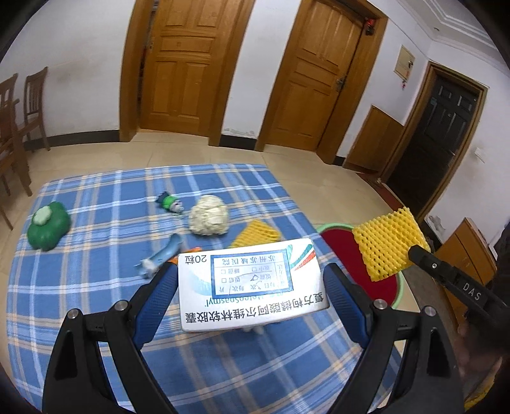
From the gripper camera's point of view, where exactly is the crumpled white wad? Please answer with x, y, z in cm using the axes x right, y up, z backward.

-5.9, -1.1, -26.0

Where would the blue-grey tube be in the camera's coordinate system (x right, y up, z backward)? Give x, y, z in cm.

-11.6, -5.7, -23.0

What are the camera-frame x, y, z coordinates of the small green wrapper, in cm? The axes are x right, y up, z backward.

-13.5, 1.1, -29.5

